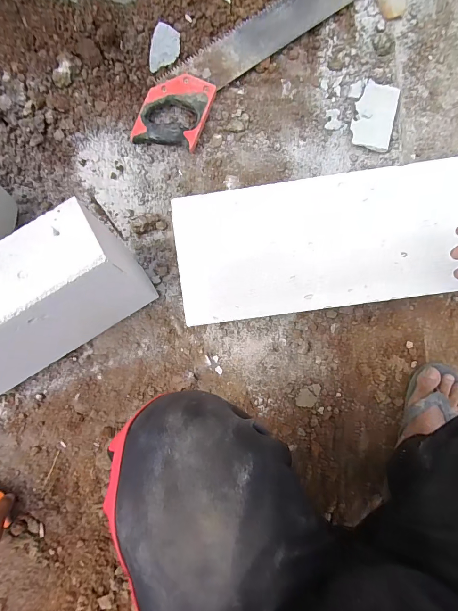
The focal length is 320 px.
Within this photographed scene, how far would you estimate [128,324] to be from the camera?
1.919 ft

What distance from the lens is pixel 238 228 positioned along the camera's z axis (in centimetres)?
48.2

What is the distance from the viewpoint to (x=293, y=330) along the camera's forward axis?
1.926 feet

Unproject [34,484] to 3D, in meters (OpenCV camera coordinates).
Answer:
(-0.354, 0.326, 0.581)

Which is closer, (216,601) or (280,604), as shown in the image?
(216,601)

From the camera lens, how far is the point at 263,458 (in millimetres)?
210

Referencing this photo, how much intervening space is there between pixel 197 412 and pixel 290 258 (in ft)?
1.05

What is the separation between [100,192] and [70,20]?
28.8 centimetres

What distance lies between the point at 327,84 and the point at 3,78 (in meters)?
0.58

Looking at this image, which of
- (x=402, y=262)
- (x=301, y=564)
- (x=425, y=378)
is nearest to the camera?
(x=301, y=564)

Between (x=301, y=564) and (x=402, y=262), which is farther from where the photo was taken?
(x=402, y=262)

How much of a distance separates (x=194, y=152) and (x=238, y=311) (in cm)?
31.1

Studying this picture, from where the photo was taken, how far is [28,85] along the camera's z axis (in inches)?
22.05

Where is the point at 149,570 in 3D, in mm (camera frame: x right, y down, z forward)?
(-46, 152, 184)

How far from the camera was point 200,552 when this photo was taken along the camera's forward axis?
0.581ft

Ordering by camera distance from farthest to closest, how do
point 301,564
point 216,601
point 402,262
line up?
point 402,262 > point 301,564 > point 216,601

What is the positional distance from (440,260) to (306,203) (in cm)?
21.1

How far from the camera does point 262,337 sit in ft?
1.92

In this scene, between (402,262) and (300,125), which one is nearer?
(402,262)

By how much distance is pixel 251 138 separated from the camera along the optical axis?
1.882 ft

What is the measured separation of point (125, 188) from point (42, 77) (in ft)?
0.77

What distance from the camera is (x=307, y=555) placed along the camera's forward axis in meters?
0.26

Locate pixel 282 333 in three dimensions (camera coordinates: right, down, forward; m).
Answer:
(0.098, 0.051, 0.586)
